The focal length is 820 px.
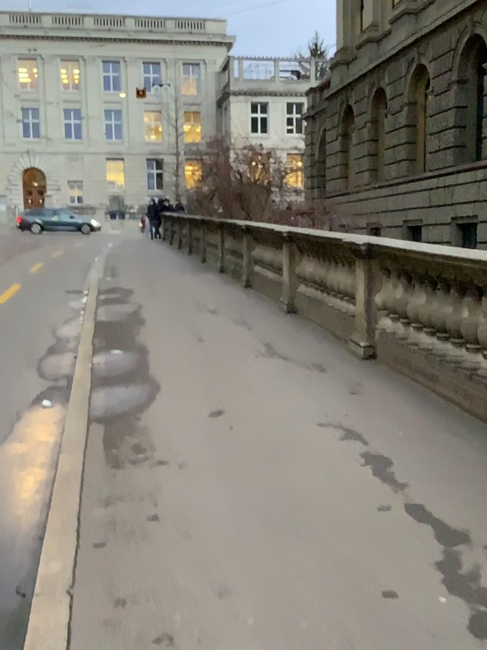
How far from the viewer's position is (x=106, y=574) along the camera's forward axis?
10.9ft

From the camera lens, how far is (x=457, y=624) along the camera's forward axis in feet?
9.23

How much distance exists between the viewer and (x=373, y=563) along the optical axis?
333 cm

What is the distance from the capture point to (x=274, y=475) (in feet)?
14.5

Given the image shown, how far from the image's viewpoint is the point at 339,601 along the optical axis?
3.04 metres

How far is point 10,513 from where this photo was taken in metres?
4.22

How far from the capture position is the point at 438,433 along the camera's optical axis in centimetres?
496

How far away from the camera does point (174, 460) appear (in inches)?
186

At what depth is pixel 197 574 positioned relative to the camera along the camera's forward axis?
3298 millimetres

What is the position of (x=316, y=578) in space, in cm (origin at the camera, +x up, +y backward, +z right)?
(-101, -323, 29)
